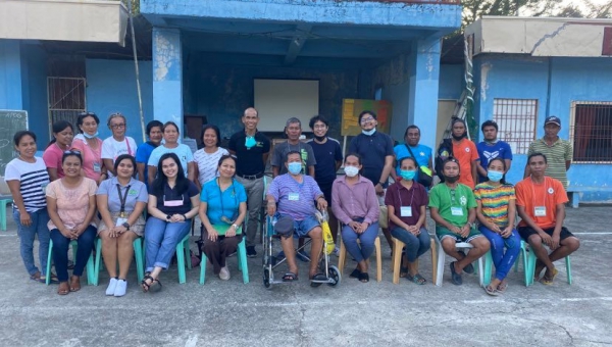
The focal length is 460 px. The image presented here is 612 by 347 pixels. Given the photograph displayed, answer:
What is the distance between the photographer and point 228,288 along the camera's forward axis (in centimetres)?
434

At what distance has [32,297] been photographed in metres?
4.04

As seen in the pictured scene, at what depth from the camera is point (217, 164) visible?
498cm

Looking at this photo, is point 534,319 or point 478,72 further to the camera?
point 478,72

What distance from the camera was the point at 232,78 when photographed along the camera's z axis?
12172 millimetres

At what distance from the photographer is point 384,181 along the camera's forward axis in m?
5.36

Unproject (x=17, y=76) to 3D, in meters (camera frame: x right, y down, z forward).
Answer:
(-5.16, -1.74, 8.27)

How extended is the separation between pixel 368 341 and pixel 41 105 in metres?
8.68

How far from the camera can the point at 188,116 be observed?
945 cm

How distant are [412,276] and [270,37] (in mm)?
5519

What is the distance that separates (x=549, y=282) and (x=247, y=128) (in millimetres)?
3509

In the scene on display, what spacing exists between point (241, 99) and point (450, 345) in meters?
9.99

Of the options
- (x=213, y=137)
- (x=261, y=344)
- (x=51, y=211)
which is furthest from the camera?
(x=213, y=137)

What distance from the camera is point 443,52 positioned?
9578mm

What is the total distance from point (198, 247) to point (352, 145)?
2.18 metres

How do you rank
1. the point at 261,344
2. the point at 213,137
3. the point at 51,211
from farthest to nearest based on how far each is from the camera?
the point at 213,137, the point at 51,211, the point at 261,344

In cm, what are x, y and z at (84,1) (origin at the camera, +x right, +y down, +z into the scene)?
(-361, -280, 752)

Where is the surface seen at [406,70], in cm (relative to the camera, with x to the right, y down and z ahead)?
(190, -194, 875)

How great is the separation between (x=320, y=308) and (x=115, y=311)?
66.0 inches

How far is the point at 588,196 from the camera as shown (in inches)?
373

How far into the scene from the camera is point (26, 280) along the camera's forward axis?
4.48m

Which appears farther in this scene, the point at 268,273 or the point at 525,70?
the point at 525,70

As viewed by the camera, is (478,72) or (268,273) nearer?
(268,273)
